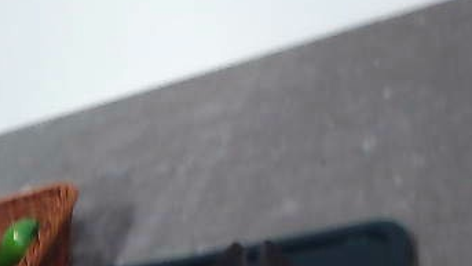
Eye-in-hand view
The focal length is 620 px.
- Starting from the middle of the photo, should the arm slide right or left to avoid the dark tray at (362,265)?
- Left.
- To find the dark tray at (362,265) in a copy of this photo rotated 180 degrees, should you look on the left or right?
- Left.
